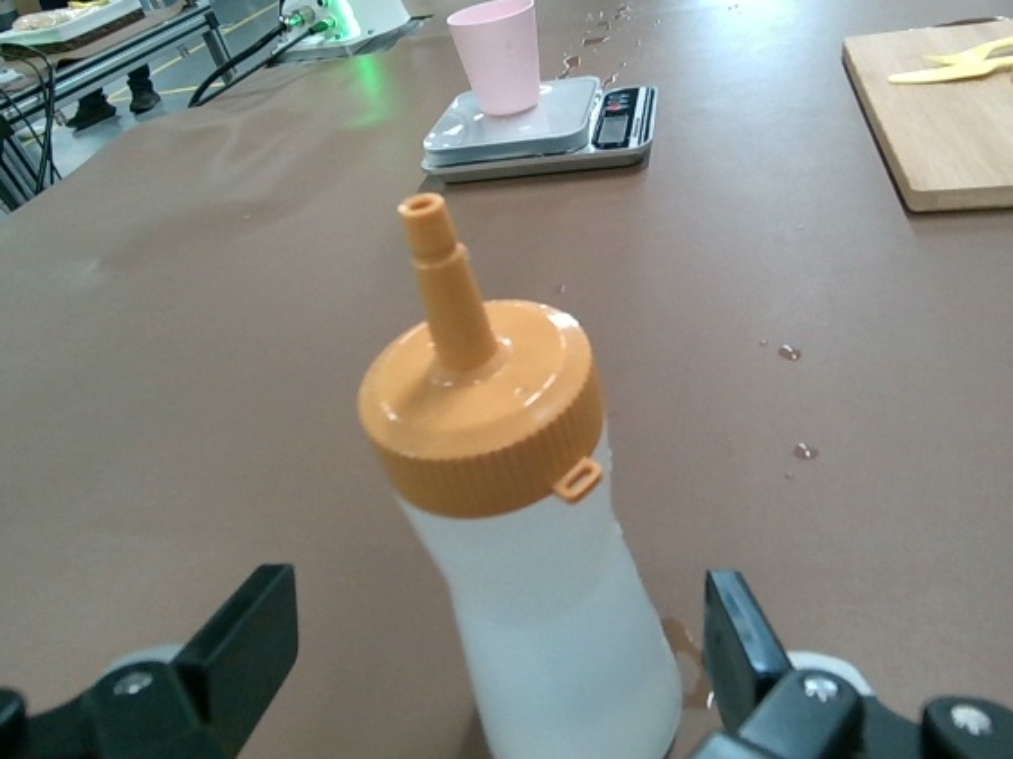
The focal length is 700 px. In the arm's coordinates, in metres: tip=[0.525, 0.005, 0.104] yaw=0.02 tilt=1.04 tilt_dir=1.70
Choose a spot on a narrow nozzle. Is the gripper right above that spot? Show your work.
Narrow nozzle: pixel (458, 325)
Going straight down, the gripper lands at: (506, 583)
Offset right in the image: about 0.004 m
Offset up in the image: about 0.019 m
Image right, in the arm's axes = (cos(yaw), sin(yaw)) = (cos(0.02), sin(0.02)) = (1.000, 0.020)
Image up, in the arm's axes = (-sin(yaw), cos(yaw)) = (-0.020, 1.000)
Move = offset right * image right + offset up * image up = 0.004 * (1.000, 0.020) + 0.019 * (-0.020, 1.000) = (0.004, 0.019) m
Goal = tip + move = (0.525, 0.005) + (0.004, 0.019) = (0.529, 0.024) m
Length of the move = sqrt(0.004^2 + 0.019^2) = 0.019 m
Lined up (within 0.02 m)? 0.019 < 0.02, so yes
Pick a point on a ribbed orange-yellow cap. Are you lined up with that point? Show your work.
Ribbed orange-yellow cap: pixel (482, 402)
Going straight down, the gripper lands at: (506, 583)
Offset right in the image: about 0.007 m (as if seen from straight overhead; perspective puts the point's pixel left of the landing spot)
Offset up in the image: about 0.008 m
Image right, in the arm's axes = (cos(yaw), sin(yaw)) = (cos(0.02), sin(0.02)) = (1.000, 0.020)
Image up, in the arm's axes = (-sin(yaw), cos(yaw)) = (-0.020, 1.000)
Move = offset right * image right + offset up * image up = 0.007 * (1.000, 0.020) + 0.008 * (-0.020, 1.000) = (0.007, 0.008) m
Goal = tip + move = (0.525, 0.005) + (0.007, 0.008) = (0.532, 0.013) m
Length of the move = sqrt(0.007^2 + 0.008^2) = 0.011 m
Lined up (within 0.02 m)? 0.011 < 0.02, so yes
